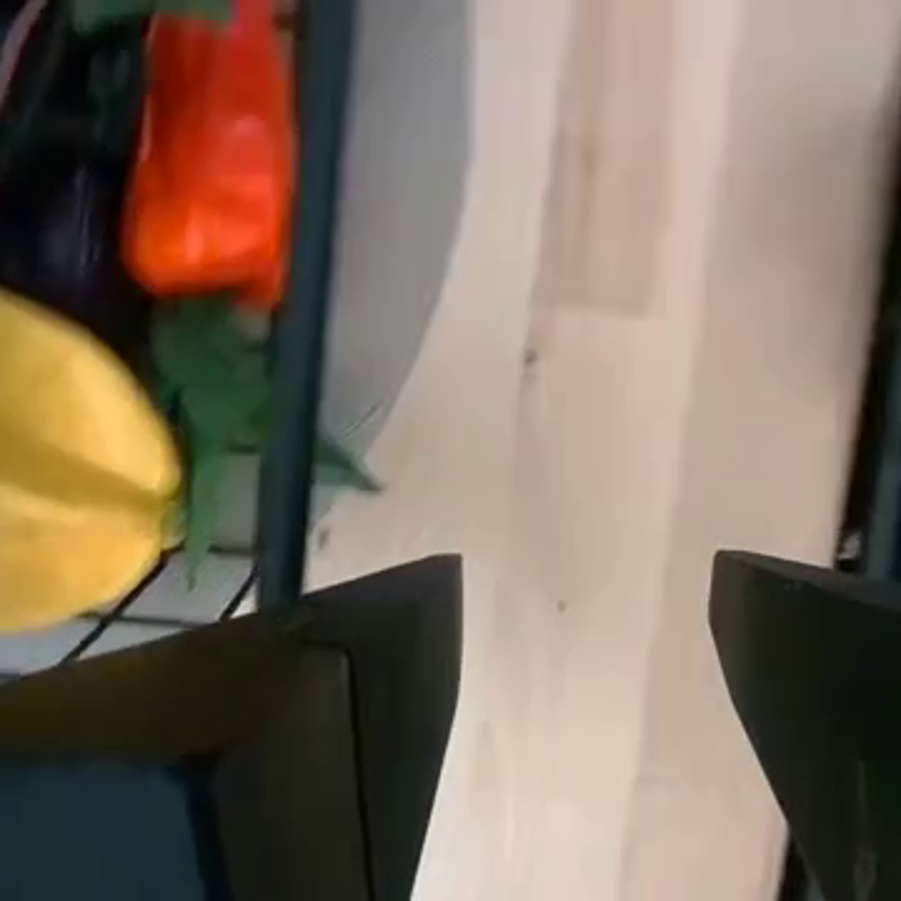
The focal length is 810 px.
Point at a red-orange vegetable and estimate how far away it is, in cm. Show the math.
Pixel: (213, 158)
Edge pixels: (141, 141), (291, 156)
Span in pixels = √((291 − 141)² + (156 − 141)²) = 151 px
Physical span ≈ 3.1 cm
Distance = focal length × physical span / span in pixels = 810 × 3.1 / 151 = 16.6 cm
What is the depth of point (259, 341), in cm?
19.1
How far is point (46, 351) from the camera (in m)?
0.17
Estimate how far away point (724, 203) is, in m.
0.24
